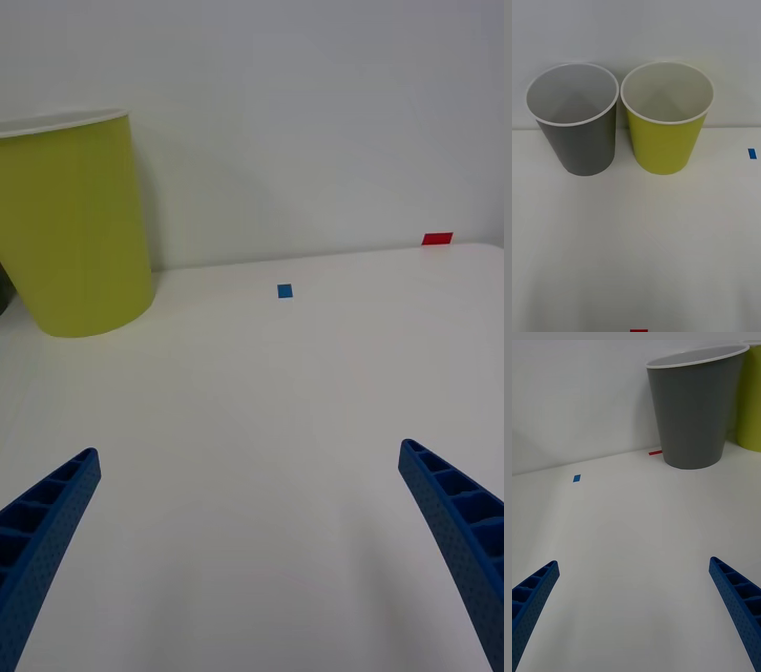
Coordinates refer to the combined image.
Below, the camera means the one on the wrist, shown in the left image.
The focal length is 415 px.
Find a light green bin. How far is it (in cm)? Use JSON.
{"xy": [73, 225], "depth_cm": 41.9}
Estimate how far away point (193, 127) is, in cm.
53.4
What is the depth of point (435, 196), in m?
0.597
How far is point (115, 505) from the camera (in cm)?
30.2
